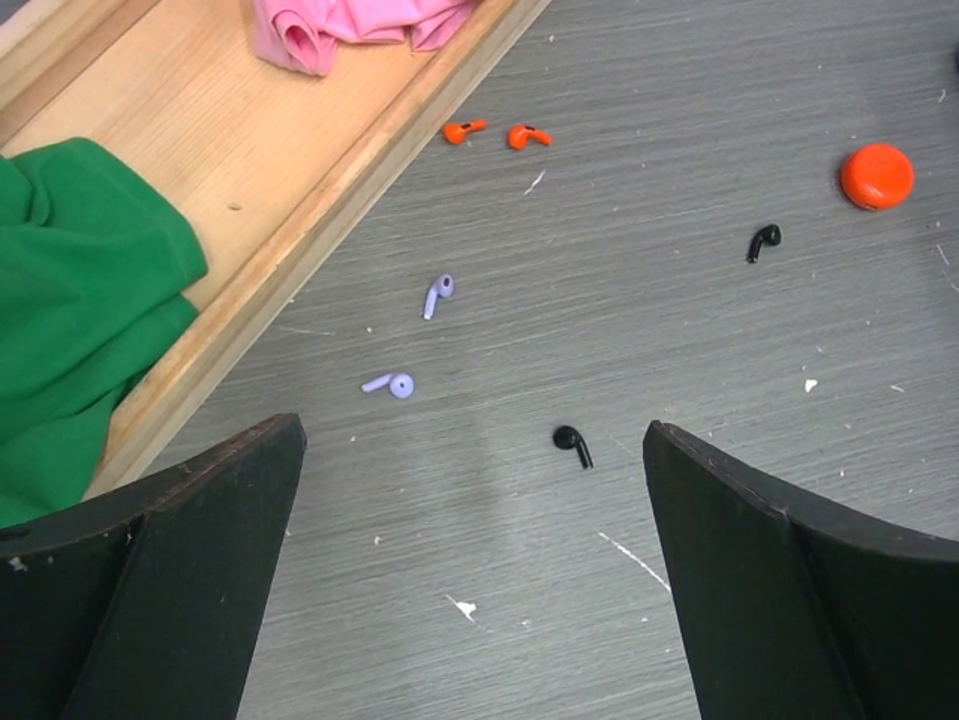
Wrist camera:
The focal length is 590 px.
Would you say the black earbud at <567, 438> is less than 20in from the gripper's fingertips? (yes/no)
Yes.

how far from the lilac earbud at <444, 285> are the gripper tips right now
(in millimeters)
258mm.

